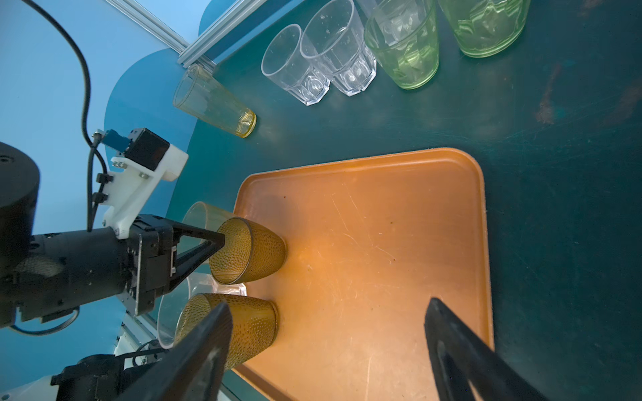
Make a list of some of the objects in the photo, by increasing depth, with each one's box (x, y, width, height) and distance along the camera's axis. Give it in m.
- orange tray: [235, 148, 258, 253]; 0.255 m
- clear plastic cup: [301, 0, 76, 96]; 0.272 m
- clear plastic cup: [261, 24, 69, 82]; 0.327 m
- clear plastic cup: [173, 64, 83, 74]; 0.399 m

